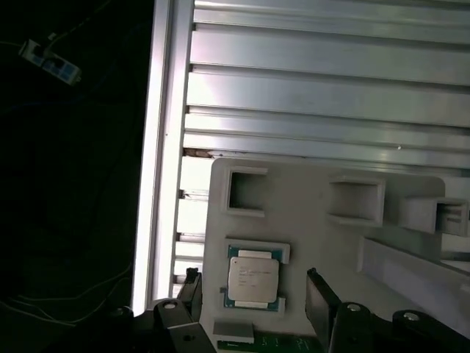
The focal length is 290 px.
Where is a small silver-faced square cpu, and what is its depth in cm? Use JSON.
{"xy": [253, 276], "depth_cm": 25.0}
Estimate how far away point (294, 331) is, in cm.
26.3
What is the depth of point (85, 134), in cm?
108.2
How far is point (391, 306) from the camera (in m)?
0.264
